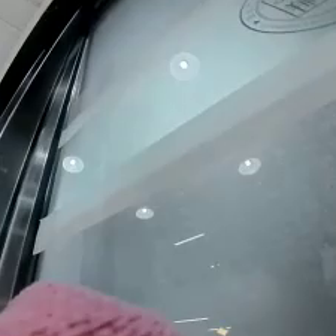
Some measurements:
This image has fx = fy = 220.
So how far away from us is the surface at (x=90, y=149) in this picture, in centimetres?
26.3 centimetres
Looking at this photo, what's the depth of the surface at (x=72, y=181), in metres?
0.250 metres
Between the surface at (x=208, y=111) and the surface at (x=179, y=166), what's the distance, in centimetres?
4.6 centimetres
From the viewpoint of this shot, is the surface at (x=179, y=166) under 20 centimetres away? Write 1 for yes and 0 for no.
1
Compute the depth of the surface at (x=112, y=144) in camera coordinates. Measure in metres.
0.238 metres
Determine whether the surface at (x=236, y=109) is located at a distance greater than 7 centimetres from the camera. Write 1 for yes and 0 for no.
1
